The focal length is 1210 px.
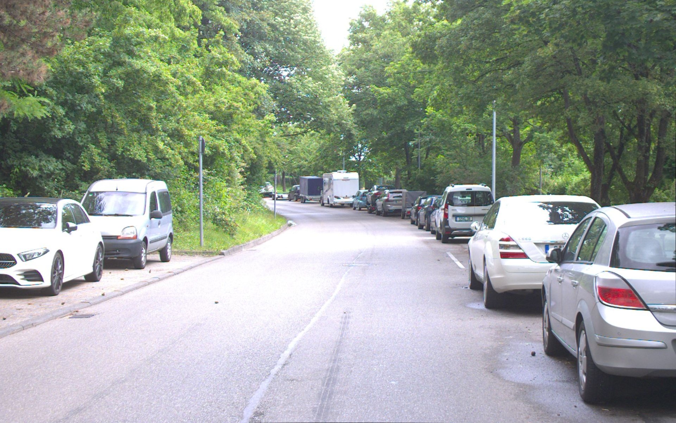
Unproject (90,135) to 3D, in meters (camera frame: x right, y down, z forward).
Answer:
(-6.26, -1.82, 30.80)

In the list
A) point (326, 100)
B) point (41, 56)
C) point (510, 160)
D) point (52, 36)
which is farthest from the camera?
point (326, 100)

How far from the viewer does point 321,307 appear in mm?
16318

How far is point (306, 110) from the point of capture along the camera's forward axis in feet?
224

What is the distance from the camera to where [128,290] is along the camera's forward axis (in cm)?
1858

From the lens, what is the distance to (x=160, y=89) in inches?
1231

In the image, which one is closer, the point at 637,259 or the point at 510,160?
the point at 637,259

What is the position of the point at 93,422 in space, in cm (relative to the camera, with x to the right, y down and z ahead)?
(-161, 143, 805)

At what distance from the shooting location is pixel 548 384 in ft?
32.0

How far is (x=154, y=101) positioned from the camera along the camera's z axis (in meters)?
30.9

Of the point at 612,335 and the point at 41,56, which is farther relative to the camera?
the point at 41,56

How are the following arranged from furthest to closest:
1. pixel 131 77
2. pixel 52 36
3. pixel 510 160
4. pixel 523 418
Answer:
1. pixel 510 160
2. pixel 131 77
3. pixel 52 36
4. pixel 523 418

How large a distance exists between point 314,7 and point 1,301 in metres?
51.6

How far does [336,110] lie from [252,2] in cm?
815

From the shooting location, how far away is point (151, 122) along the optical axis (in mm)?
37044

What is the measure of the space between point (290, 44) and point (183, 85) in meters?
32.5

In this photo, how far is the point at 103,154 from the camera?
30.5 meters

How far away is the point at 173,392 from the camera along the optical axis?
927cm

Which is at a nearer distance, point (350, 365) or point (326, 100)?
point (350, 365)

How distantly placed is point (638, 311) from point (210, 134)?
25398 millimetres

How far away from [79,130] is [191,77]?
435 centimetres

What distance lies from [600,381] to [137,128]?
77.0 feet

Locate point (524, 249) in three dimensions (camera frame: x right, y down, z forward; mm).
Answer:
(2368, 519, 15131)
